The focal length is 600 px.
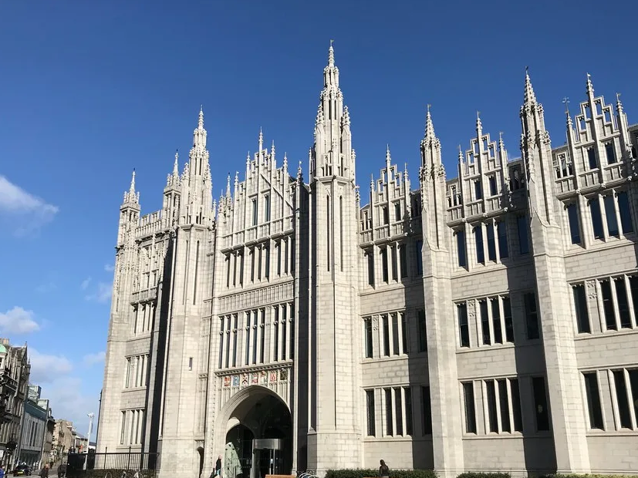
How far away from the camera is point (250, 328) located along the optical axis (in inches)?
1702

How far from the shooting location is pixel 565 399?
28.8 meters

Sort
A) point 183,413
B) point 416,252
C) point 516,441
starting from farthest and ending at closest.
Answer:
1. point 183,413
2. point 416,252
3. point 516,441

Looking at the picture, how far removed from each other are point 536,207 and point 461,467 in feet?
47.7

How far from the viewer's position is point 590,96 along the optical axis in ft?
106

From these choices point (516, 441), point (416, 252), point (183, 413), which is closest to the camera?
point (516, 441)

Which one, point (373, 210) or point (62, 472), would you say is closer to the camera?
point (373, 210)

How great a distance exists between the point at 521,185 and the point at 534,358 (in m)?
9.87

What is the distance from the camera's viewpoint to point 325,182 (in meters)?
40.1

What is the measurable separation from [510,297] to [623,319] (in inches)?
230

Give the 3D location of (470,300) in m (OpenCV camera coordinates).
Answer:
(8.79, 3.55, 34.57)

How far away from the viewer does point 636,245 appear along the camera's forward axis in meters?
29.4

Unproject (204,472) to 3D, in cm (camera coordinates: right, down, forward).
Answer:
(-811, 1657, 4218)

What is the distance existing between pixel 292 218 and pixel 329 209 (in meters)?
4.21

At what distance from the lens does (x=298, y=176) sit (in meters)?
43.5

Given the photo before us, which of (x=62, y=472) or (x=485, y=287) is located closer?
(x=485, y=287)

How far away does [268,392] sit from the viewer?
4027 cm

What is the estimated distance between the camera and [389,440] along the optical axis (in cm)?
3501

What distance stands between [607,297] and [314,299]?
1678 centimetres

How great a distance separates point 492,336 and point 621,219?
9.02 m

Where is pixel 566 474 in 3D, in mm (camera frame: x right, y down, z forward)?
(10486, 9984, 25062)

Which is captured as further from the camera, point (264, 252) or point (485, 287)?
point (264, 252)

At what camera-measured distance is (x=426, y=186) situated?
3722cm
